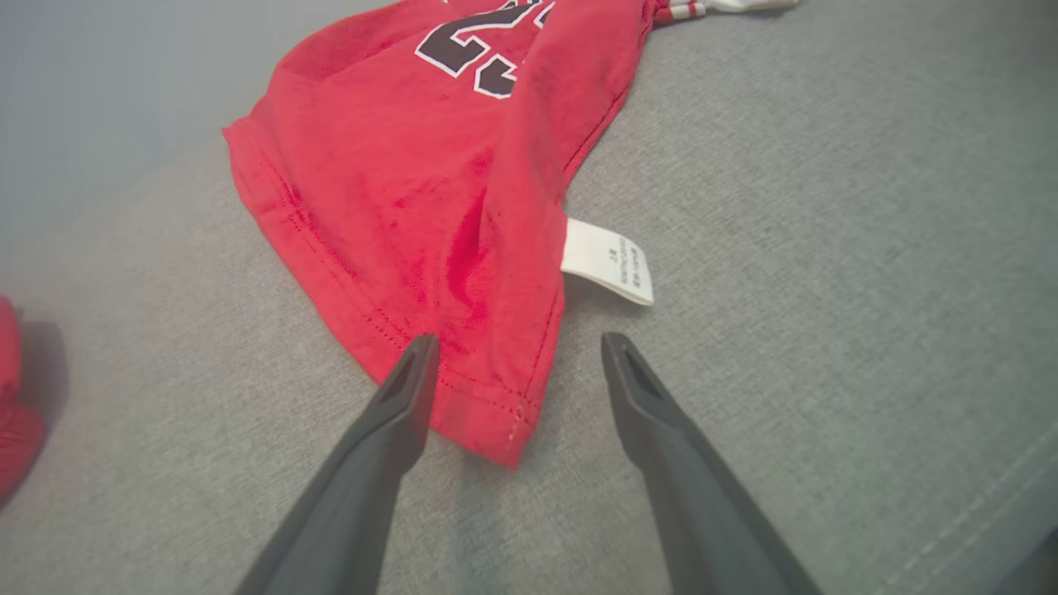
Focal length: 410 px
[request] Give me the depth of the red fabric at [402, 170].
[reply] The red fabric at [402, 170] is at a depth of 7.2 inches.
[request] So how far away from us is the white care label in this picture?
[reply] The estimated depth of the white care label from the camera is 5.0 inches.
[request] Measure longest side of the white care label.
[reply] At full length, the white care label measures close to 1.2 inches.
